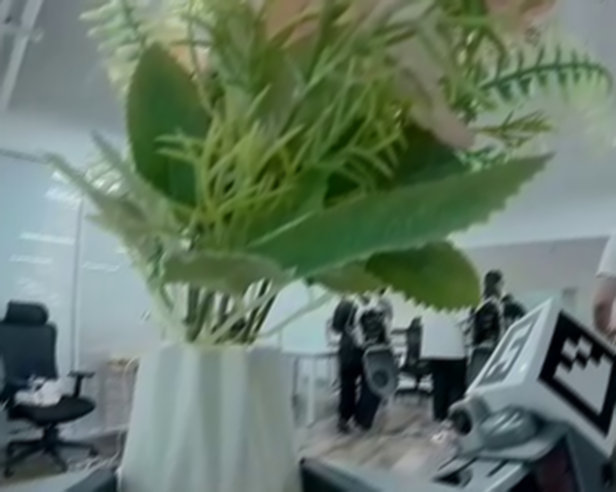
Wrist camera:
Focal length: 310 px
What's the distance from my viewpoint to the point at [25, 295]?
About 1.62 m.

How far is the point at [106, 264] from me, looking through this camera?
About 2.24 m.

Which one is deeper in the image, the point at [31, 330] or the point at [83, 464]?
The point at [31, 330].

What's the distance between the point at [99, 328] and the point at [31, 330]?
About 0.60 m.

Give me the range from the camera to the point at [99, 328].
About 2.08 m.

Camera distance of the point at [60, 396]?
About 1.48 m.

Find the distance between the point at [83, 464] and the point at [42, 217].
About 1.88 m.

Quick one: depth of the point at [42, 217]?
About 1.85 m.

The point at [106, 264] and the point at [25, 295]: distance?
About 0.72 m.

